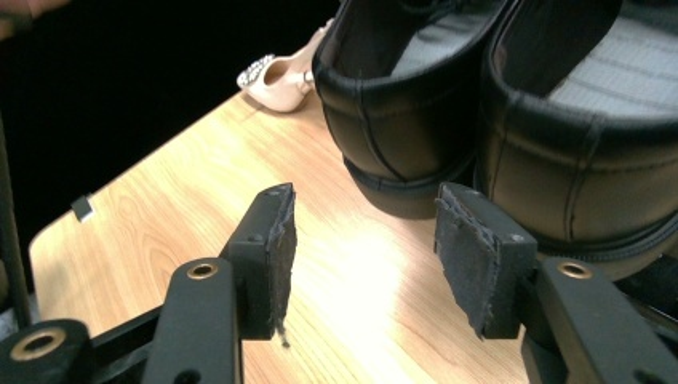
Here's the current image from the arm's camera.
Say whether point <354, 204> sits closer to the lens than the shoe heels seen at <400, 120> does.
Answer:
No.
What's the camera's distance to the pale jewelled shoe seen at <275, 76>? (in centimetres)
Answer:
About 48.8 centimetres.
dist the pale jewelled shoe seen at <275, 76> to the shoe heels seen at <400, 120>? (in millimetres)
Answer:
About 387 millimetres.
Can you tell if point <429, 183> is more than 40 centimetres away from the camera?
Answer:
No.
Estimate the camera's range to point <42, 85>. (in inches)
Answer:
About 30.6 inches.
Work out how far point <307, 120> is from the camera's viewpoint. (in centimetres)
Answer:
About 45.0 centimetres.
